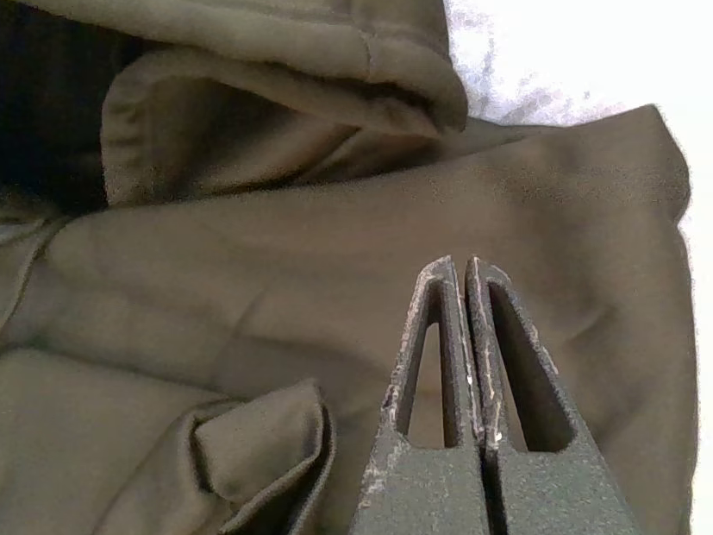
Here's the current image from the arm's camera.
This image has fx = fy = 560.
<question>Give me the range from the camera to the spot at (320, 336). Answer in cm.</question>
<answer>25.4 cm</answer>
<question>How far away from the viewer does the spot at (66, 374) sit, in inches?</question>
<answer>10.4 in</answer>
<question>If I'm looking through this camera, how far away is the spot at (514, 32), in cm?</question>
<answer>26.7 cm</answer>
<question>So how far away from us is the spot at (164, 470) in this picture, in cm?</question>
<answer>24.2 cm</answer>
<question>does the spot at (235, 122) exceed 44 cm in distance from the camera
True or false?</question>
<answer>false</answer>
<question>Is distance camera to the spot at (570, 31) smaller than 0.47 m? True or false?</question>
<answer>true</answer>
